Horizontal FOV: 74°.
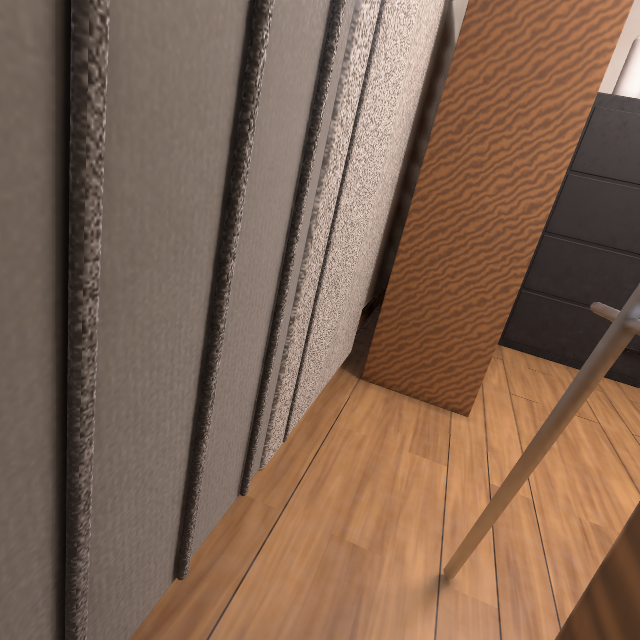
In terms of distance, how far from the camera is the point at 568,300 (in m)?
2.43

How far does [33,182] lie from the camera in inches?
10.97

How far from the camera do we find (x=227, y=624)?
0.77m

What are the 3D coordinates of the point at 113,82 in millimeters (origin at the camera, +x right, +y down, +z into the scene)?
(-152, -175, 312)

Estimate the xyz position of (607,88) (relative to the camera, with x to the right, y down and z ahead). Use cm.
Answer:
(177.7, -143.1, 262.8)

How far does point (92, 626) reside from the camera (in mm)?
522

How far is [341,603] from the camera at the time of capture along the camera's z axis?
2.813 ft

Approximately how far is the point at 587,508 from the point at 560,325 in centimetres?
140.1

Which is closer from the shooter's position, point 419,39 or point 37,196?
point 37,196

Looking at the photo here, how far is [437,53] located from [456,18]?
0.45 meters

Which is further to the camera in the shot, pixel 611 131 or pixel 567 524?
pixel 611 131

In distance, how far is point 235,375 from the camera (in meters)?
0.70

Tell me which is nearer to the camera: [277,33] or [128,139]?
[128,139]

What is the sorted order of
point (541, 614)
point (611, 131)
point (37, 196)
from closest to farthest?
point (37, 196) → point (541, 614) → point (611, 131)

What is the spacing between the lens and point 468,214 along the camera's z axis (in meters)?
1.48

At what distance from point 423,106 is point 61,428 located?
2356mm

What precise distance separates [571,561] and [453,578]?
36.8 cm

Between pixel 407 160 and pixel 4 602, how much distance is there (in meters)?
2.33

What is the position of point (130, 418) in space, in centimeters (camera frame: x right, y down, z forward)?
(-20.6, 10.7, 46.3)

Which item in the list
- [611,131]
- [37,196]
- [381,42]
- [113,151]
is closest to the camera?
[37,196]

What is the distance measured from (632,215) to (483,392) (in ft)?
4.19

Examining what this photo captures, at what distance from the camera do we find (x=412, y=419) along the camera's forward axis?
1580 millimetres

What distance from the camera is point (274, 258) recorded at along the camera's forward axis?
70.8cm
